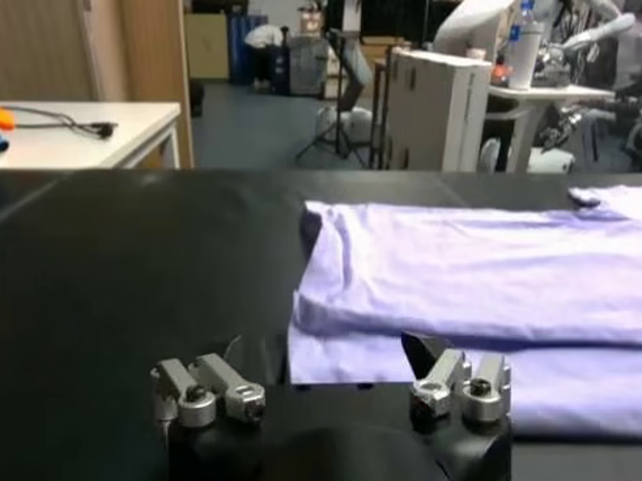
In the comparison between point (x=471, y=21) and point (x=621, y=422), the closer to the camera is point (x=621, y=422).
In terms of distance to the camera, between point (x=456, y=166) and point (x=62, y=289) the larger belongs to point (x=456, y=166).
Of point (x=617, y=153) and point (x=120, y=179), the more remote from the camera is point (x=617, y=153).
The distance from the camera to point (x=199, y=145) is 12.2 feet.
